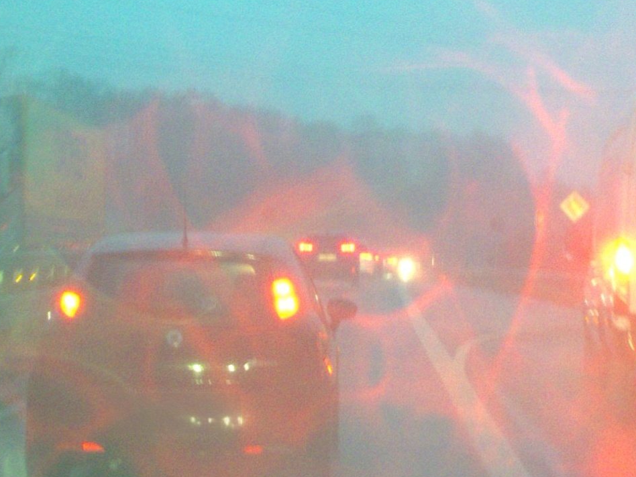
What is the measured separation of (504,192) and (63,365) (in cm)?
4891

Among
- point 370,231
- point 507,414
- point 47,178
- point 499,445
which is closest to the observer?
point 47,178

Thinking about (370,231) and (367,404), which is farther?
(370,231)

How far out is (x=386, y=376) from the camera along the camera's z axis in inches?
434

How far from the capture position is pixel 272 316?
1124 cm

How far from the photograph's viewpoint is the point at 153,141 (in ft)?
36.4

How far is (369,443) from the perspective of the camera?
11.1m

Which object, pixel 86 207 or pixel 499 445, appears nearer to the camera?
pixel 86 207

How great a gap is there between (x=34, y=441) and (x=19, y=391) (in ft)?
0.83

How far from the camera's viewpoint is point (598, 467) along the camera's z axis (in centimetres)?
1892

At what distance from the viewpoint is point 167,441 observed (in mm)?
11077

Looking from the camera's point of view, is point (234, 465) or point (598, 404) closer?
point (234, 465)

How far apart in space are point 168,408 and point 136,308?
1.68 ft

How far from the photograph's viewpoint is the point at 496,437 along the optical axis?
16.3 meters

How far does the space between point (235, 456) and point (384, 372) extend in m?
0.83

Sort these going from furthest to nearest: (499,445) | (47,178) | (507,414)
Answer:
(507,414)
(499,445)
(47,178)

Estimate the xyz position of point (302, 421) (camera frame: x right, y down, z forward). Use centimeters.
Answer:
(-8, 88, 1107)

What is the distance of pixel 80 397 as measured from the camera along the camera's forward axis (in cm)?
1117

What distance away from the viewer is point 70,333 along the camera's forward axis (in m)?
11.1

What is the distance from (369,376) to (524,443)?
5.14 metres

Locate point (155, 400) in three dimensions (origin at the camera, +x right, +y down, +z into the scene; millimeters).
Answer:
(-784, 777, 11113)

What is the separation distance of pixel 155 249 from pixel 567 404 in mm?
8317

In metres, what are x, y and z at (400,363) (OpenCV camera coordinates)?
(0.40, 0.60, 11.14)
